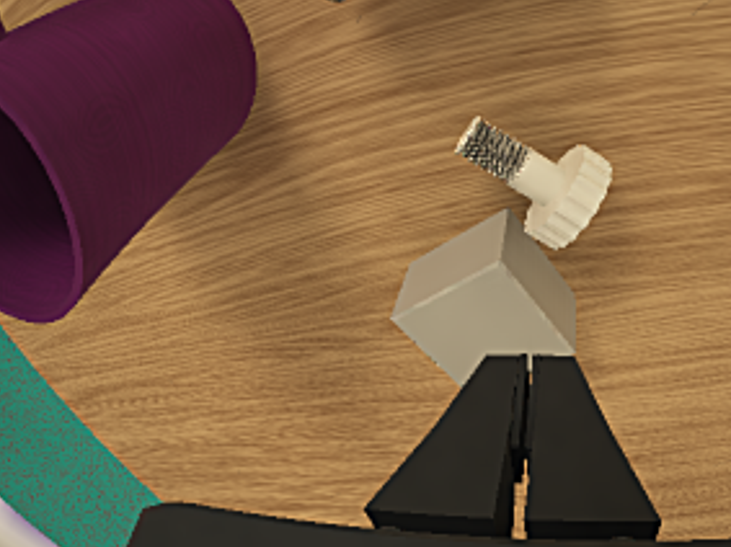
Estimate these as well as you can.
The mug located at x=81, y=107 has a depth from the camera of 13.8 centimetres.
The bolt located at x=541, y=181 sits 18.8 centimetres from the camera.
The block located at x=486, y=300 is at a depth of 20.7 centimetres.
Weighing pixel x=60, y=290 against pixel x=422, y=365 for camera distance, the nearer is pixel x=60, y=290.
The distance from the camera to pixel x=652, y=468 is 30.1 centimetres.
